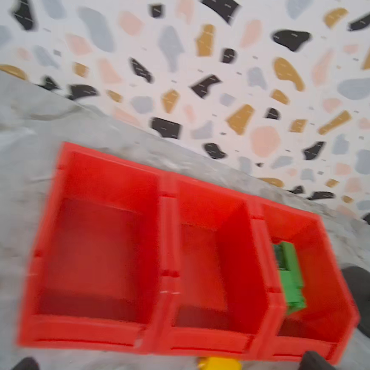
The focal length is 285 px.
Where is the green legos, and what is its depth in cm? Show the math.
Location: (290, 278)
Edges: (283, 241), (297, 311)
Size in pixels = √((297 − 283)² + (311 − 241)²) = 71 px
True size ≈ 9.6 cm
Depth = focal length × true size / size in pixels = 285 × 9.6 / 71 = 38.5 cm
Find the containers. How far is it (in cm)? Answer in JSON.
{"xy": [92, 330], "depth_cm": 25.3}
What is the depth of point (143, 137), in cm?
47.4
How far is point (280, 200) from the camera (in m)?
0.535
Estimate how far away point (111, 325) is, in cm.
25.7
